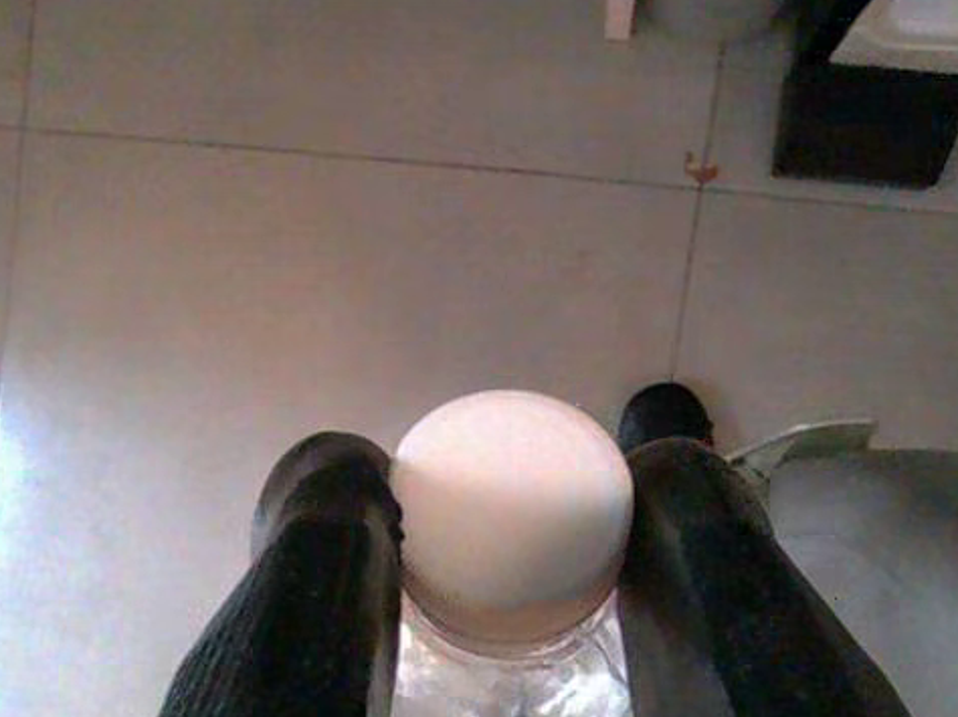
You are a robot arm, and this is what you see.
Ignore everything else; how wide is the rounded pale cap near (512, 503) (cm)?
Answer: I'd put it at 2.4cm.
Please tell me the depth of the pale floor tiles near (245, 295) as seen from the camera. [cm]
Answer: The camera is 66.2cm from the pale floor tiles near (245, 295).
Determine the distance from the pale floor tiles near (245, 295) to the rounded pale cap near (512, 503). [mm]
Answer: roughly 612mm
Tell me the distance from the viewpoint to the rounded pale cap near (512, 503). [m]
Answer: The rounded pale cap near (512, 503) sits about 0.088m away.
